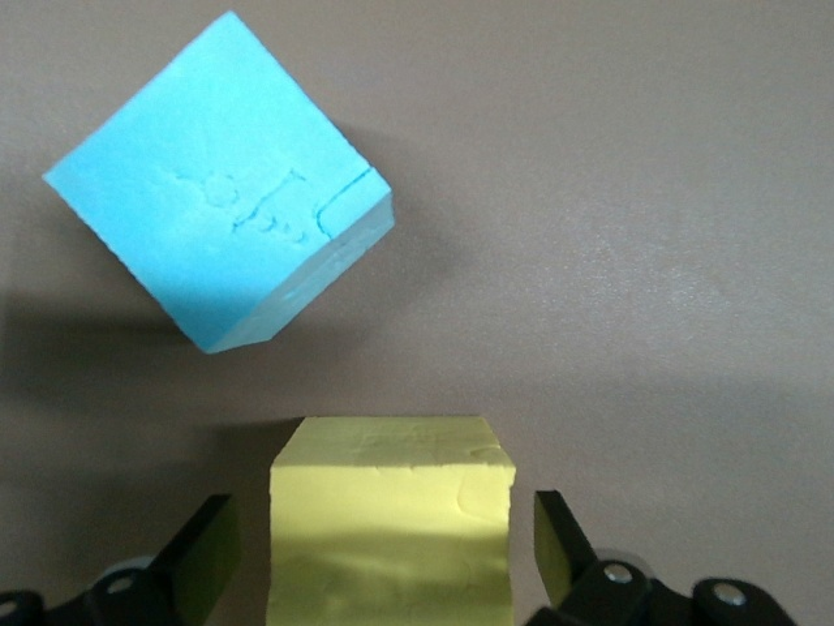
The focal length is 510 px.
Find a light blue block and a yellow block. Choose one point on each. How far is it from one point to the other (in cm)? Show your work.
Light blue block: pixel (222, 183), depth ≈ 12.3 cm
Yellow block: pixel (387, 504), depth ≈ 12.4 cm
Difference in the image plane ≈ 8.9 cm
Depth difference = 12.4 - 12.3 = 0.1 cm
Total distance = sqrt(difference in the image plane^2 + depth difference^2) = sqrt(8.9^2 + 0.1^2) = 8.9 cm
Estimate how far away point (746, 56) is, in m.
0.186
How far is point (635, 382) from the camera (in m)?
0.187
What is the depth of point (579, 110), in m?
0.184
